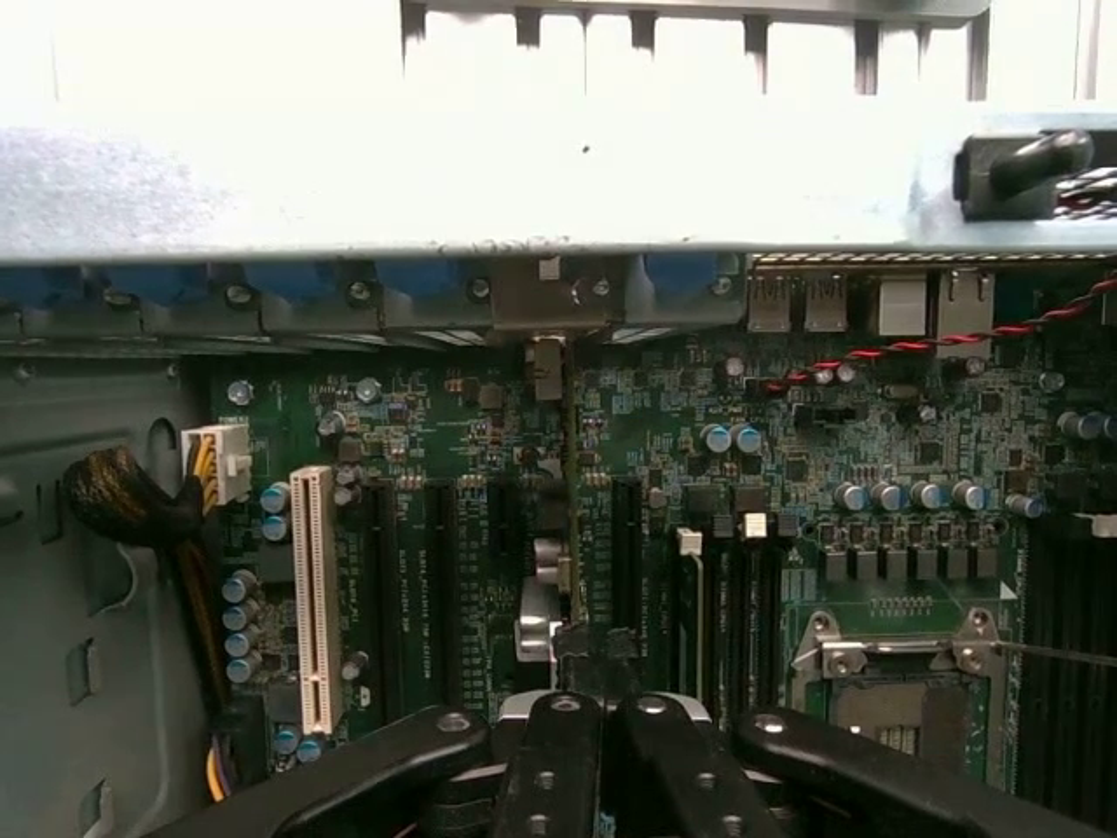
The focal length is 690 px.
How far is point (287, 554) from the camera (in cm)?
22.4
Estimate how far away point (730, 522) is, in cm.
21.3
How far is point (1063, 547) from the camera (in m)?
0.234
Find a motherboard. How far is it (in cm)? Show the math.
Location: (796, 528)
Edge pixels: (222, 512), (1028, 533)
Size in pixels = sqrt((1028 - 222)^2 + (533 - 512)^2) = 806 px
Real size ≈ 27.4 cm
Depth = focal length * real size / size in pixels = 690 * 27.4 / 806 = 23.5 cm
